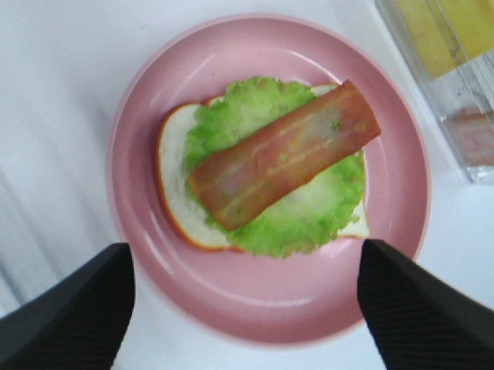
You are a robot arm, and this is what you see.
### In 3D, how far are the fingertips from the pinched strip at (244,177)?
98mm

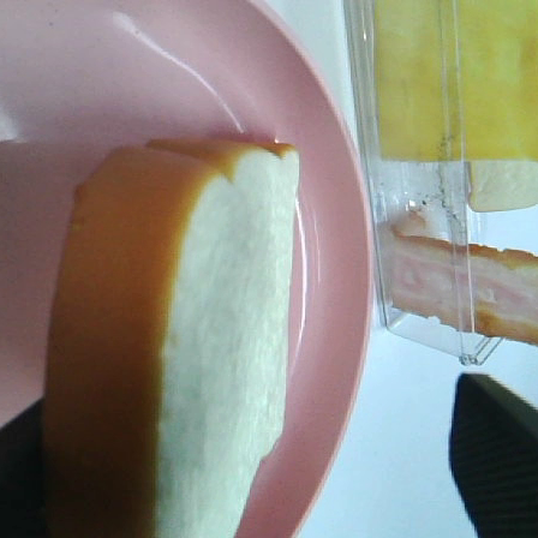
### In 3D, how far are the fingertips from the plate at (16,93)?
103mm

